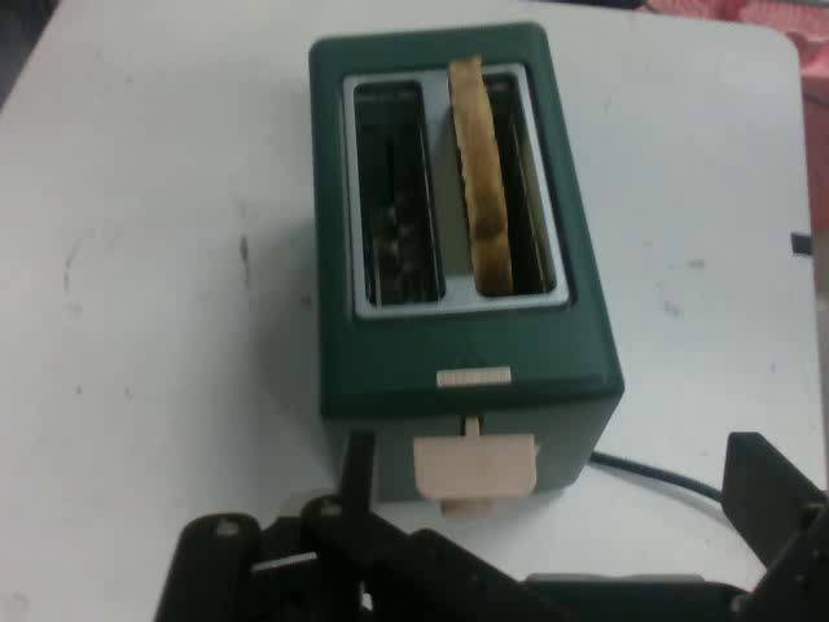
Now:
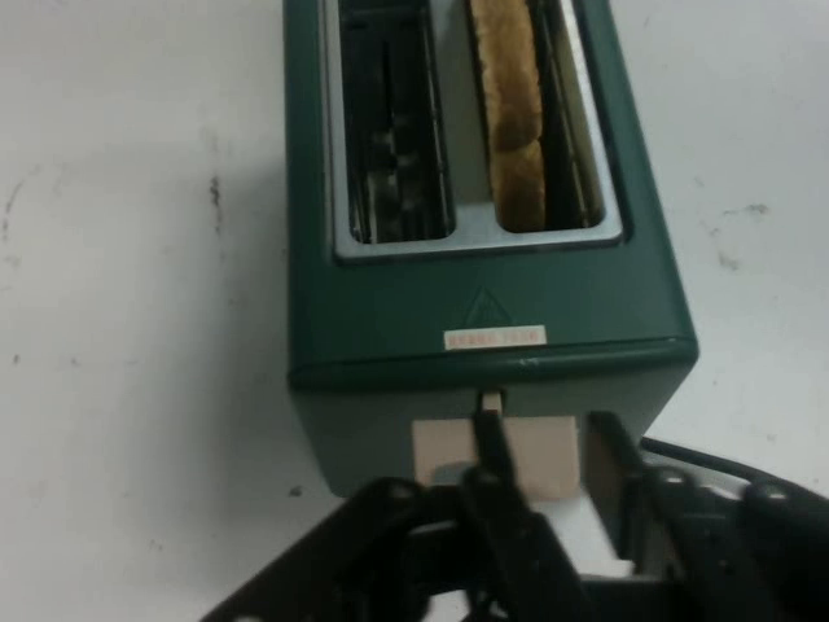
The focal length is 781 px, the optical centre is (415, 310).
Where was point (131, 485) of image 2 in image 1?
[178, 495]
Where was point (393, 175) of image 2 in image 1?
[395, 242]
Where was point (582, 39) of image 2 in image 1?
[541, 148]
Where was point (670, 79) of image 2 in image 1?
[625, 154]
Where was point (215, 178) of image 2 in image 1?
[244, 238]
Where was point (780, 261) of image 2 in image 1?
[714, 308]
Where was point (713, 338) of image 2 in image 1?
[657, 373]
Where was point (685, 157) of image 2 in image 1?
[637, 220]
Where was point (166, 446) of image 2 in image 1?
[206, 463]
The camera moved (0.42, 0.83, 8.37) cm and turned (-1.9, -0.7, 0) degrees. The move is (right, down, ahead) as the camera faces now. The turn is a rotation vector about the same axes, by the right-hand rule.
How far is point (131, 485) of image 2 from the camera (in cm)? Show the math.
Same point in image 1: (178, 495)
Lens distortion: small
With the camera's turn undone = (178, 495) rotated by (1.9, 0.7, 0) degrees = (190, 467)
Shift in x = 190 - 131 = 59 px
Pixels from centre = 190 - 415 = -225 px
Depth = (focal length × move right - pixels from centre × move ahead) / shift = (781 × 0.42 - (-225) × 8.37) / 59 = (328.02 - (-1883.25)) / 59 = 2211.27 / 59 = 37.5 cm
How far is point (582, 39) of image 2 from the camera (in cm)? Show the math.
Same point in image 1: (541, 148)
Lens distortion: small
With the camera's turn undone = (541, 148) rotated by (1.9, 0.7, 0) degrees = (552, 120)
Shift in y = 120 - 39 = 81 px
Pixels from centre = 120 - 310 = -190 px
Depth = (focal length × move down - pixels from centre × move ahead) / shift = (781 × 0.83 - (-190) × 8.37) / 81 = (648.23 - (-1590.3)) / 81 = 2238.53 / 81 = 27.6 cm
